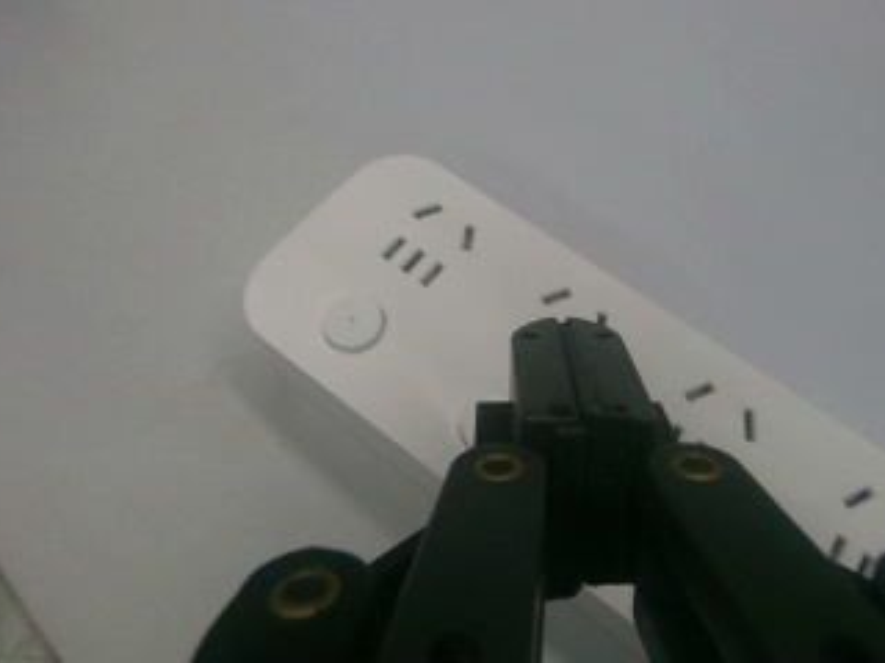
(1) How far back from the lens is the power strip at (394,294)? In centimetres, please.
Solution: 15.2
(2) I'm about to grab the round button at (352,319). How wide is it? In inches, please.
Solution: 0.6
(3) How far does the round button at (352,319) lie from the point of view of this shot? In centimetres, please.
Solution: 14.7
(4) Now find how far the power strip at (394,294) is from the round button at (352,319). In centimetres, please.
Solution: 1.2
